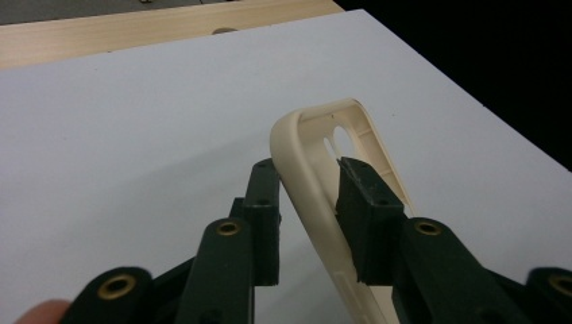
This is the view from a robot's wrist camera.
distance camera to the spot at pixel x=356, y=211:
8 centimetres
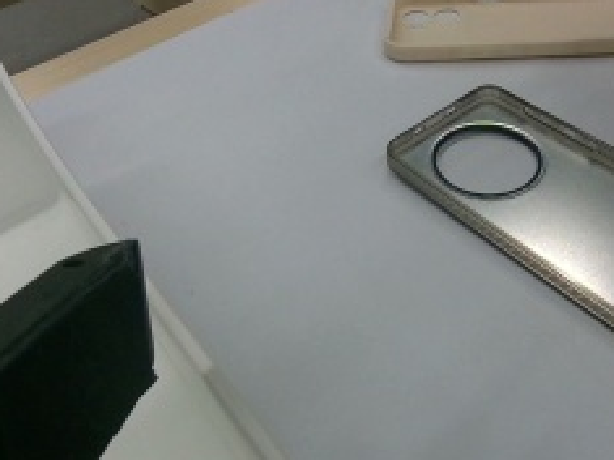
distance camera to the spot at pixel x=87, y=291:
8 centimetres
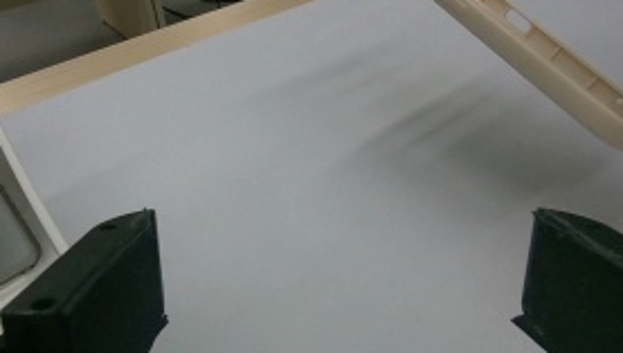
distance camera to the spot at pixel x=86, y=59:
48 centimetres
